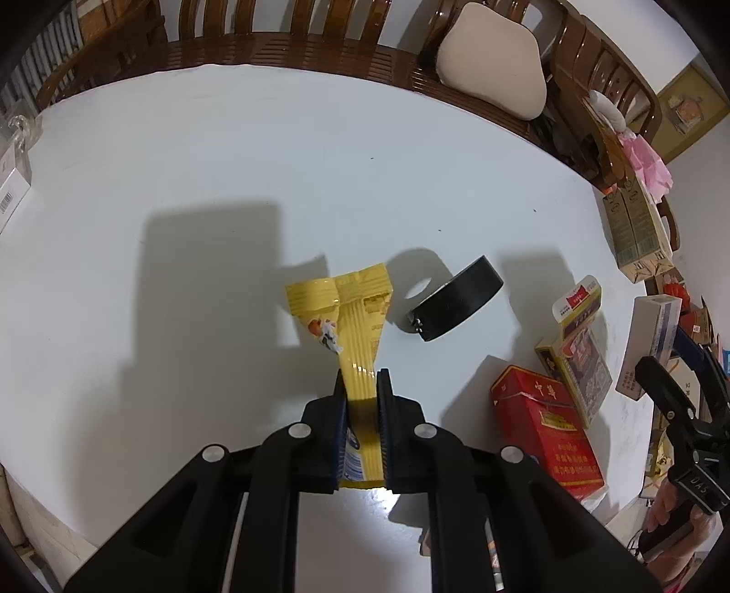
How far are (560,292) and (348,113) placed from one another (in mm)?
245

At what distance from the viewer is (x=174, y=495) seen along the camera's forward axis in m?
0.045

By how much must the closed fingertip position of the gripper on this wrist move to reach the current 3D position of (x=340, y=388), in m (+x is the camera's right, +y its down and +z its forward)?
(-0.008, -0.006, -0.034)

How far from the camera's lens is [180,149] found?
0.524 feet

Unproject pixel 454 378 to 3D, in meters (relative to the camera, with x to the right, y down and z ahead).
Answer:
(0.056, 0.044, 0.161)

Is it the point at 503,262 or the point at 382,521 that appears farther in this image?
the point at 503,262

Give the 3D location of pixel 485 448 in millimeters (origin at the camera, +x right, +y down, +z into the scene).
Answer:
(80, 92, 153)

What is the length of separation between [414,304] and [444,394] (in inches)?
2.26

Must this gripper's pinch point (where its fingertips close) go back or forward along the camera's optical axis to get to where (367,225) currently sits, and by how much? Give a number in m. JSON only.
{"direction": "forward", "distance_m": 0.044}

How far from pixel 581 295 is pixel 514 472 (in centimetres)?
15.9

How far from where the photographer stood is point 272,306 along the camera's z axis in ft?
0.487

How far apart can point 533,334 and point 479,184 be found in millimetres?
134

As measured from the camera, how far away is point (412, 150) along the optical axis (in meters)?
0.205

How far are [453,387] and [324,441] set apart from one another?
10.7cm

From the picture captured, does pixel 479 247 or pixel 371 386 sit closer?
pixel 371 386

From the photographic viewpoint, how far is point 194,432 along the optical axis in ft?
0.395

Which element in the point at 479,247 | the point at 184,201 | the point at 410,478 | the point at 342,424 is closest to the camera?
the point at 410,478

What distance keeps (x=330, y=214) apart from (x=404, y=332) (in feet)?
0.286

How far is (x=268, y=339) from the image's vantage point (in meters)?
0.143

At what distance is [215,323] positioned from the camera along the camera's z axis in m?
0.139

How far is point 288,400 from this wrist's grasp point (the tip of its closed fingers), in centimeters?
4.2

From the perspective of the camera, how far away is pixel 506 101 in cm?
63.3

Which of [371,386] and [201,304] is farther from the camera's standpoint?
[201,304]

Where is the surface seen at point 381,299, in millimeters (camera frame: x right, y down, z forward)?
(6, -2, 92)

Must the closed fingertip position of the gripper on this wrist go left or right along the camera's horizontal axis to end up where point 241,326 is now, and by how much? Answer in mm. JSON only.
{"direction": "left", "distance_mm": 66}

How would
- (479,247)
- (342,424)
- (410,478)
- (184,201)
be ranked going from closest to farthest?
(410,478)
(342,424)
(184,201)
(479,247)

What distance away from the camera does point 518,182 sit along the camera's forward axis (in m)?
0.230
